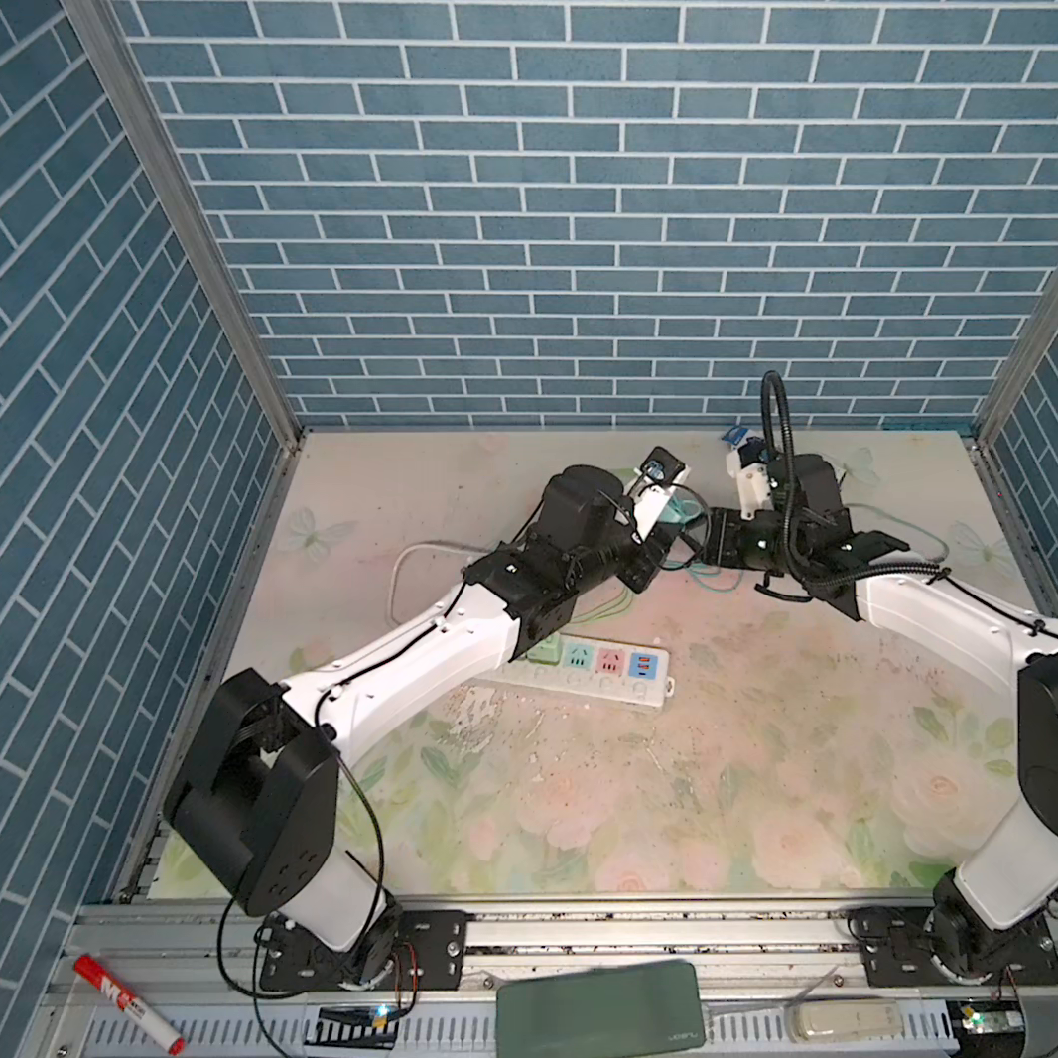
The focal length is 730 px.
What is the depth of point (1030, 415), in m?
1.164
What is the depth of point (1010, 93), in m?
0.871
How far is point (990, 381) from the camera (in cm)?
121.4
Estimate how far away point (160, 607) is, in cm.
92.1
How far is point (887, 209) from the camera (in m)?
0.976
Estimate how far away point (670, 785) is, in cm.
86.7
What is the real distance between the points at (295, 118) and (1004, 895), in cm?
109.6
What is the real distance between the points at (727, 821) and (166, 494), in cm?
80.2
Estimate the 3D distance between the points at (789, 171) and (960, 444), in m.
0.577
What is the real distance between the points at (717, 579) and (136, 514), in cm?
74.4
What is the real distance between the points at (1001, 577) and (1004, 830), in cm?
56.4
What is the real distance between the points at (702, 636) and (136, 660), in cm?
70.0
